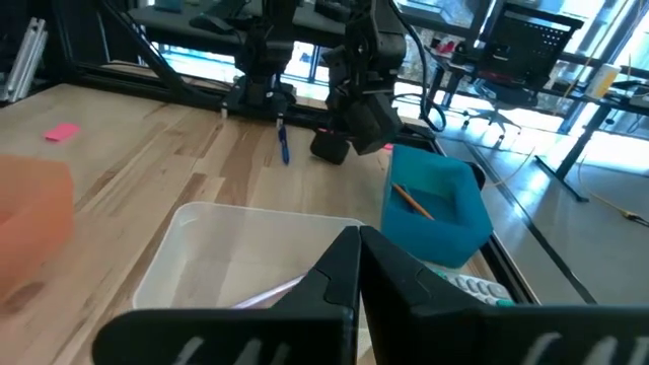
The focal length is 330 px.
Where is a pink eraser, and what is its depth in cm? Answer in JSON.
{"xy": [62, 132], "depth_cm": 48.2}
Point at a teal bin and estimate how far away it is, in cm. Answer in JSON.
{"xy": [434, 207], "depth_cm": 51.3}
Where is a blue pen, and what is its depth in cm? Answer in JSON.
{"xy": [284, 142], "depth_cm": 58.6}
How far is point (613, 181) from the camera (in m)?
3.17
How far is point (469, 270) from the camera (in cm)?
41.1
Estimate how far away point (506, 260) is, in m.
0.42
